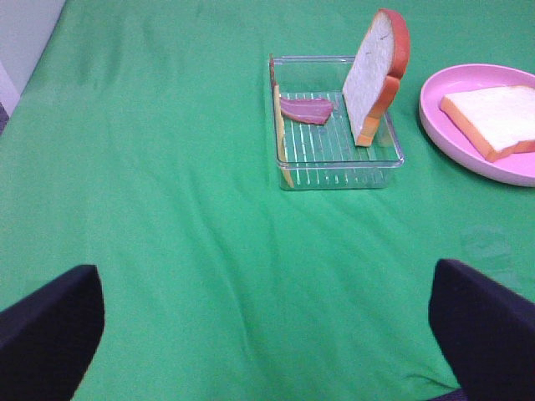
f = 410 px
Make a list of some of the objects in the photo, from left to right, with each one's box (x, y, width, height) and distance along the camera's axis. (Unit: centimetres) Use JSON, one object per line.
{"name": "bread slice", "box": [343, 8, 67, 138], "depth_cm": 46.7}
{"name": "pink plate", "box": [420, 63, 115, 123], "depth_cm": 48.1}
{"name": "bread slice", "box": [440, 85, 95, 77], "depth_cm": 49.9}

